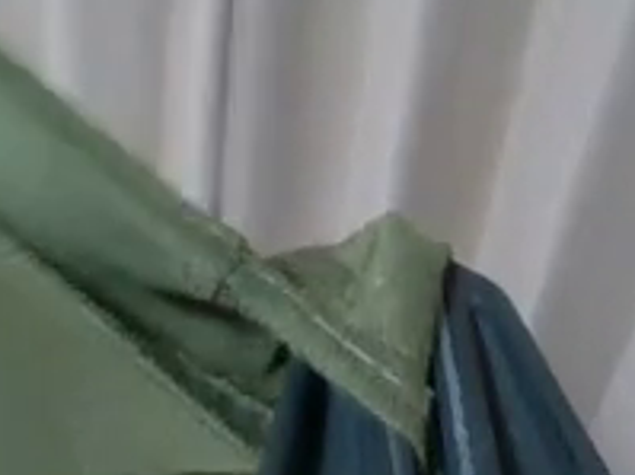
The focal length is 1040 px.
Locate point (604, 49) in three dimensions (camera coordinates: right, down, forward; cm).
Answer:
(22.9, -14.7, 84.0)

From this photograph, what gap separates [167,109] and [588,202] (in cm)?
45.3

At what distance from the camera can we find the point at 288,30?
38.42 inches

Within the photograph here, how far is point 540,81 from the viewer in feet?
2.923

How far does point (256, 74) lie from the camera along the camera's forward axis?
1010 mm

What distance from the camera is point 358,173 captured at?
1.027 meters

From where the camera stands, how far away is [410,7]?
0.869 m

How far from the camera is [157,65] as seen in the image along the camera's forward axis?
109.3 centimetres

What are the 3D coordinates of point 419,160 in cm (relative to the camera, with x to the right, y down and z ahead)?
(9.6, -6.8, 96.7)

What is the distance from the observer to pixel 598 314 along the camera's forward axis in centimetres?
98.8

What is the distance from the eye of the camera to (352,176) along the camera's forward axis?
103.6cm

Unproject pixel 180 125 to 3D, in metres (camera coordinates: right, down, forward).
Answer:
(-0.141, -0.115, 1.124)

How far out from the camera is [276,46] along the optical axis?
3.248 ft

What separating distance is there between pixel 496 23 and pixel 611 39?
0.317 feet
